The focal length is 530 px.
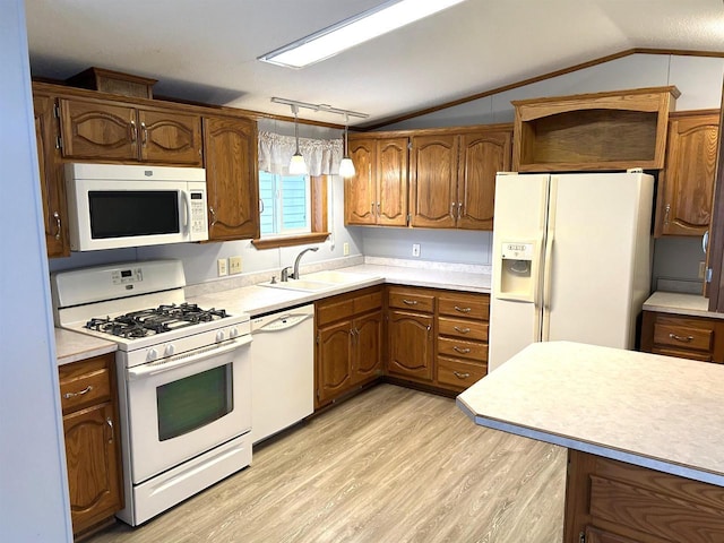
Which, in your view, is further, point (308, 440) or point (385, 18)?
point (308, 440)

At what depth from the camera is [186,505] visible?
2.63 meters

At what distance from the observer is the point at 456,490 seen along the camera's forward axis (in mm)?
2785

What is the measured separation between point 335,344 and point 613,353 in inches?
76.8

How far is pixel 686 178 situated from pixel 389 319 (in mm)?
2177

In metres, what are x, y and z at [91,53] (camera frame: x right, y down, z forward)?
(-1.21, -0.97, 2.38)

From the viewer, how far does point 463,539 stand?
7.83ft

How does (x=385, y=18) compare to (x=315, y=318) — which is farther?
(x=315, y=318)

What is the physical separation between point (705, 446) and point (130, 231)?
8.09ft

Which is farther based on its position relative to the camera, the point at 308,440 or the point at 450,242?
the point at 450,242

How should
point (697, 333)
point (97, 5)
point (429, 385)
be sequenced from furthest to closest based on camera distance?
point (429, 385) > point (697, 333) > point (97, 5)

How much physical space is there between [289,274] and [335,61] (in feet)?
5.37

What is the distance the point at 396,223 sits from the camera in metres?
4.28

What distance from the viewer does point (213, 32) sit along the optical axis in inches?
91.7

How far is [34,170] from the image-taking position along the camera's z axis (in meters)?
1.10

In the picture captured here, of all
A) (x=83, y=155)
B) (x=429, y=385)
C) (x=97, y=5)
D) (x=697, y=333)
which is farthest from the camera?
(x=429, y=385)

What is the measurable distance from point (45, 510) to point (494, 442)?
8.77 ft

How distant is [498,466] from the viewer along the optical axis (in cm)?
303

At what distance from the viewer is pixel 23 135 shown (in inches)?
42.0

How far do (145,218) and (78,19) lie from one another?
3.10ft

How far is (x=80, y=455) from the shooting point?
7.37 feet

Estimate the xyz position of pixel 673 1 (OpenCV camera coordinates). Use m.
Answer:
(1.46, -1.27, 2.50)

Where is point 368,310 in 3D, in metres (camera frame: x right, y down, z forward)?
(0.05, 0.29, 3.96)
